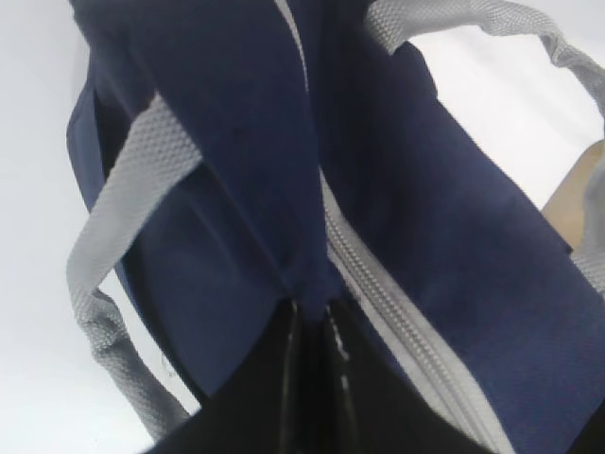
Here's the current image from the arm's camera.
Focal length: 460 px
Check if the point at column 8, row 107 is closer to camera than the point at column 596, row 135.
Yes
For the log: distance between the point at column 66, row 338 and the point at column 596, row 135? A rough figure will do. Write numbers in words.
Four hundred thirty-four millimetres
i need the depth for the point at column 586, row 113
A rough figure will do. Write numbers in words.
Three hundred eighty-eight millimetres
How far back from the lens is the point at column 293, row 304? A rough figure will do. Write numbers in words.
One hundred ten millimetres
